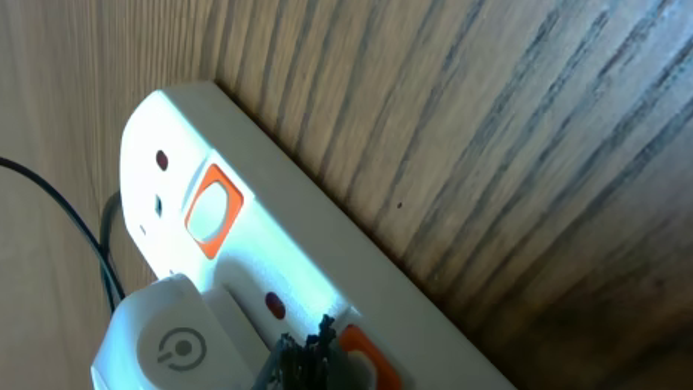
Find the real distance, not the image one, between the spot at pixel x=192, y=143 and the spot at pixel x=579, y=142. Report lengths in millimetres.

Around 90 mm.

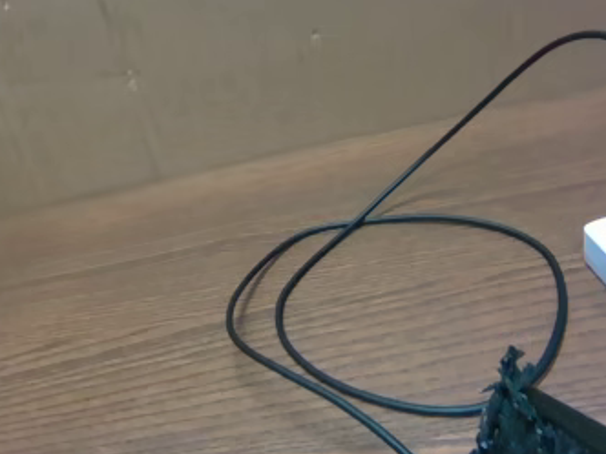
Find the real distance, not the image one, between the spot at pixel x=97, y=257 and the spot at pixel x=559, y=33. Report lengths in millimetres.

Around 477 mm.

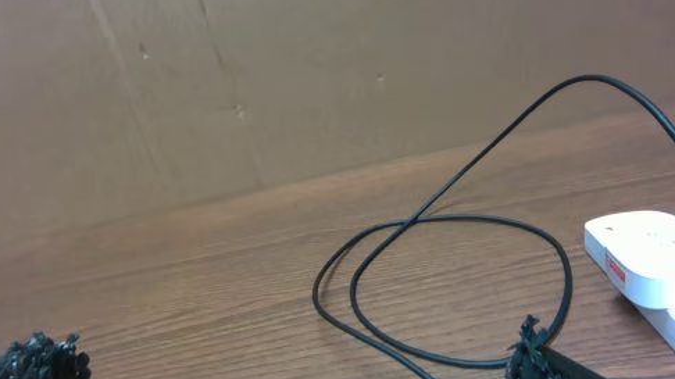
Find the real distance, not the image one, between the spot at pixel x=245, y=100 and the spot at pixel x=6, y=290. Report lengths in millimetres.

Around 413 mm.

